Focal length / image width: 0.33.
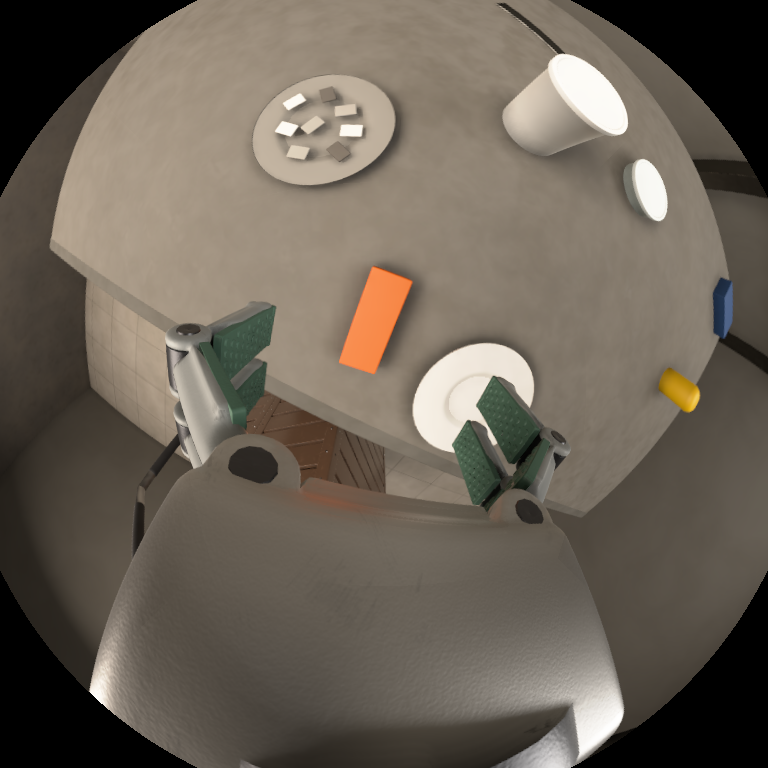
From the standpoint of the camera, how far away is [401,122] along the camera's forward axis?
7.83 inches

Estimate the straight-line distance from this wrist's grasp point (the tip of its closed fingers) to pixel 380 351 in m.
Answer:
0.198

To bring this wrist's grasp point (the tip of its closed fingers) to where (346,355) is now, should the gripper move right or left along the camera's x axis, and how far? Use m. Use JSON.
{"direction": "left", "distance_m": 0.044}

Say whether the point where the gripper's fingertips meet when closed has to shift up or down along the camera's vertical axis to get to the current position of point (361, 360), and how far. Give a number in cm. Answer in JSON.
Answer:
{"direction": "up", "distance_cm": 3.0}

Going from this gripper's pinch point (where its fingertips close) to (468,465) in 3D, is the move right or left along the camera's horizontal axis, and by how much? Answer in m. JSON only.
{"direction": "right", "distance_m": 0.048}

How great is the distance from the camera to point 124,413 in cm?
138.6

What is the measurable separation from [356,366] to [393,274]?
126mm

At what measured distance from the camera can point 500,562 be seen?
1.23 inches

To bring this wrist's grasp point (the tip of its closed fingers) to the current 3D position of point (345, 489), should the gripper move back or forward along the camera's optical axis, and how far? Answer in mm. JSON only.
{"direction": "back", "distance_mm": 86}

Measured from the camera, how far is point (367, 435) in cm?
42.0

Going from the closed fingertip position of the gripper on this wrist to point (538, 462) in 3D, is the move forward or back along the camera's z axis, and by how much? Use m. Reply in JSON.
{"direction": "back", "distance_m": 0.062}

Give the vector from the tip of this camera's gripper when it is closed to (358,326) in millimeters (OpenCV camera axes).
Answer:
(-27, -70, 177)

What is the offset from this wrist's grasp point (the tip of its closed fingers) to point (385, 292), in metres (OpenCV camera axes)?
(0.006, -0.107, 0.158)

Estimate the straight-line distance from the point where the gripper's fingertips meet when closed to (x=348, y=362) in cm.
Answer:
20.6

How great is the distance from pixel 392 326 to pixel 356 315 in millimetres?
46

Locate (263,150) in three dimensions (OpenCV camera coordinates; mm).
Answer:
(-149, -289, 199)

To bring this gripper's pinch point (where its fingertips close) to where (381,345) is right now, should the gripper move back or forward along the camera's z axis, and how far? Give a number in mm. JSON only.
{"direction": "forward", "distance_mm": 189}

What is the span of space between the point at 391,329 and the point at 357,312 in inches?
1.82

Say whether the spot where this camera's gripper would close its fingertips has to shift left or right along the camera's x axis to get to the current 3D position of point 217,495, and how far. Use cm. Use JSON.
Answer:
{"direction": "left", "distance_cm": 1.8}

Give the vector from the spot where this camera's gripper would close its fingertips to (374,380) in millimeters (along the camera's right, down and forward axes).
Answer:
(-9, -5, 242)
